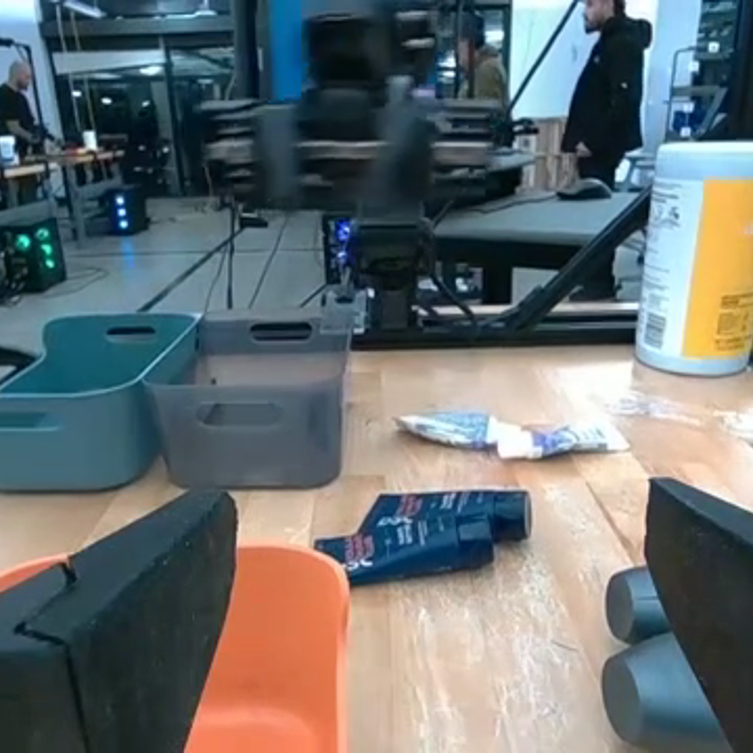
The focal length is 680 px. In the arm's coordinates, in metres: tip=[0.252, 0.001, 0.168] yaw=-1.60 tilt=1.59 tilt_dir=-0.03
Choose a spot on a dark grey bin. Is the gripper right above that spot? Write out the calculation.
Dark grey bin: pixel (254, 398)
Going straight down, the gripper lands: below the image
Gap right in the image ≈ -0.095 m
Gap up in the image ≈ 0.322 m
Image right, in the arm's axes = (cos(yaw), sin(yaw)) = (cos(-1.60), sin(-1.60)) = (-0.029, -1.000)
Image up, in the arm's axes = (-sin(yaw), cos(yaw)) = (1.000, -0.029)
Move = gap right · image right + gap up · image up = -0.095 · (-0.029, -1.000) + 0.322 · (1.000, -0.029) = (0.325, 0.086) m
New position = tip + move = (0.252, 0.001) + (0.325, 0.086) = (0.577, 0.087) m
Distance to move = √(0.325² + 0.086²) = 0.336 m
Lined up (within 0.02 m)? 0.336 ≥ 0.02, so no
